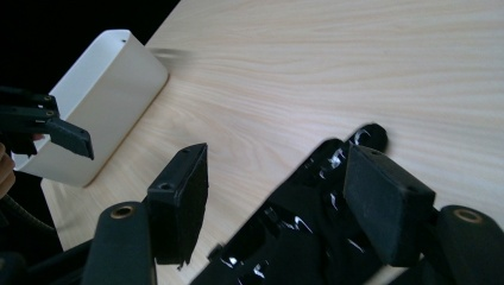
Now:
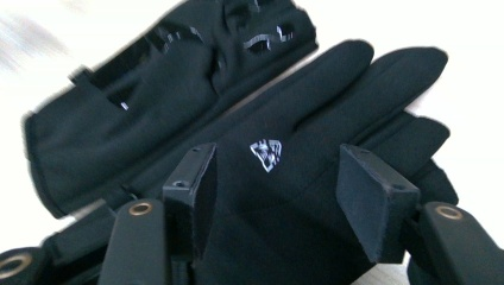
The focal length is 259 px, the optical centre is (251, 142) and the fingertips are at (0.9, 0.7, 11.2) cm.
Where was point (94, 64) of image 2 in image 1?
[225, 241]
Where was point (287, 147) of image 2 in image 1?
out of view
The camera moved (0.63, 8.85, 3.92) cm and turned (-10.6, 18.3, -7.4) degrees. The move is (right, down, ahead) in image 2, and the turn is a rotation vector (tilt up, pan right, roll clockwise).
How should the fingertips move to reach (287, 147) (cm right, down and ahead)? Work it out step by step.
Match in image 1: out of view, so can't triangulate
Estimated depth ≈ 11.2 cm
Right of the camera = (x − centre x) × depth ÷ focal length = (287 − 251) × 11.2 ÷ 259 = 1.6 cm
Down from the camera = (y − centre y) × depth ÷ focal length = (147 − 142) × 11.2 ÷ 259 = 0.2 cm
Offset = (right, down, depth) − fingertips = (1.6, 0.2, 11.2) − (0.9, 0.7, 11.2) = (0.7, -0.5, 0.0) cm
Between the fingers? yes
